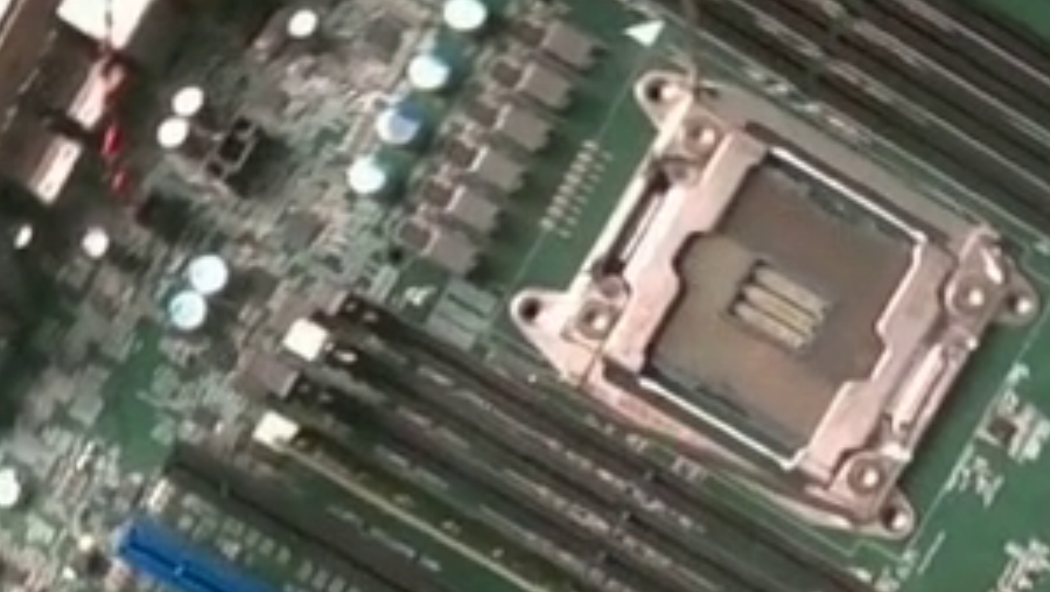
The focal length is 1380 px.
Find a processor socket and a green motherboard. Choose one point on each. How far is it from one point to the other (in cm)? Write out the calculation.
Processor socket: pixel (775, 310), depth ≈ 31.2 cm
Green motherboard: pixel (299, 450), depth ≈ 28.7 cm
Offset across the image ≈ 10.7 cm
Depth offset = 31.2 - 28.7 = 2.5 cm
Distance = √(offset across the image² + depth offset²) = √(10.7² + 2.5²) = 11.0 cm
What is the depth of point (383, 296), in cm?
31.1
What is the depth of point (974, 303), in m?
0.309
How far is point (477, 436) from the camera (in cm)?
30.8
